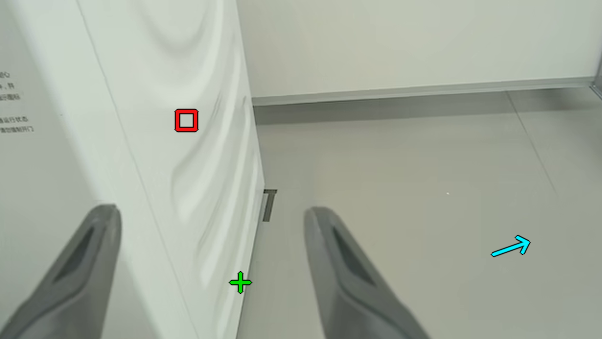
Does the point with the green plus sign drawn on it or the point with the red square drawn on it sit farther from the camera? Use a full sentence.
Between the point with the red square drawn on it and the point with the green plus sign drawn on it, the one that lies farther from the camera is the point with the green plus sign drawn on it.
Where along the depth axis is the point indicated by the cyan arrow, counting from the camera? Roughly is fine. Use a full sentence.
As far as I can tell, the point indicated by the cyan arrow is 71 cm from the camera.
